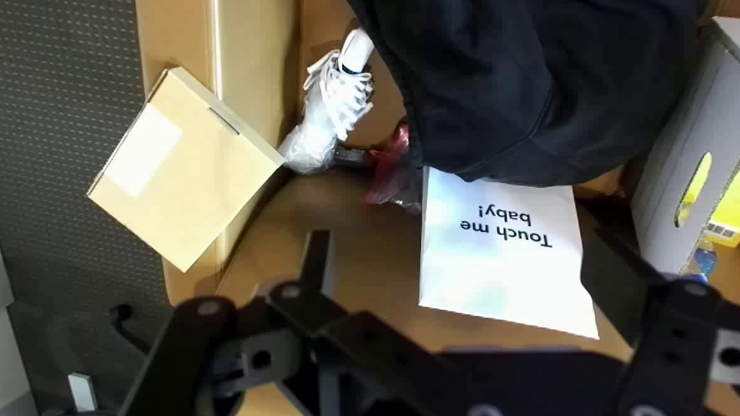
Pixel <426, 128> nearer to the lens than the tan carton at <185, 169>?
No.
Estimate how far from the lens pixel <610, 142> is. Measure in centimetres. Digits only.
58.9
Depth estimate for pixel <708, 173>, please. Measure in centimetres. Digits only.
52.0
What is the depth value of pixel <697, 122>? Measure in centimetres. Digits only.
56.4
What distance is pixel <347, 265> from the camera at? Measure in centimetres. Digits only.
63.9
